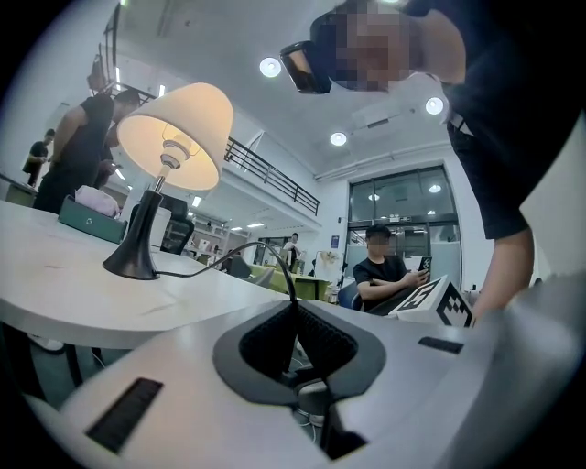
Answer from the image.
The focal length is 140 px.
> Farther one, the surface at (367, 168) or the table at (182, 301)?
surface at (367, 168)
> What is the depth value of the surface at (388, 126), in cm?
310.1
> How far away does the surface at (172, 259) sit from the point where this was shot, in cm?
40.6
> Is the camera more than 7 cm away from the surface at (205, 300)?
yep
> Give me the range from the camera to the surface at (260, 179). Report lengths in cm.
375.4
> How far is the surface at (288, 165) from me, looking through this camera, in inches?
182.5
